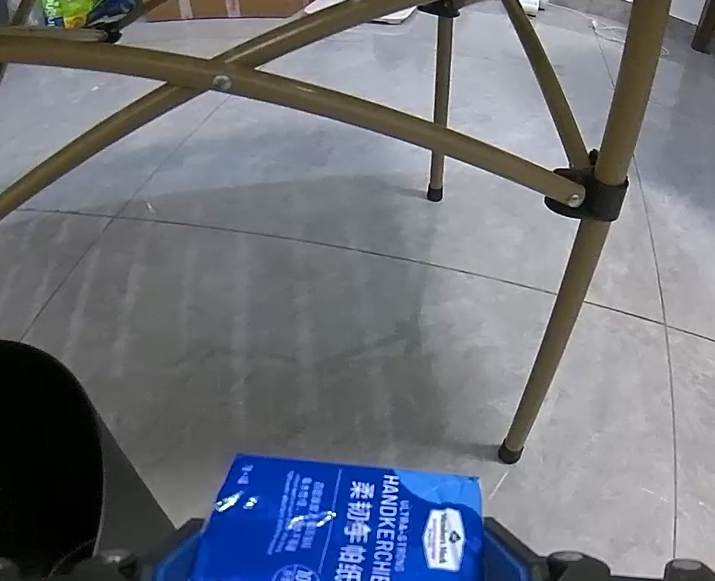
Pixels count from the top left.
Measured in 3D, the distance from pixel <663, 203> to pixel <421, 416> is 63.3 centimetres.
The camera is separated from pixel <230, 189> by 84.6 centimetres.
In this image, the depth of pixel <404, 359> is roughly 61.0 centimetres.
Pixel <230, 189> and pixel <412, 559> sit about 79.5 centimetres from each other.
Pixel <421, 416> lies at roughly 55.7 centimetres from the camera.
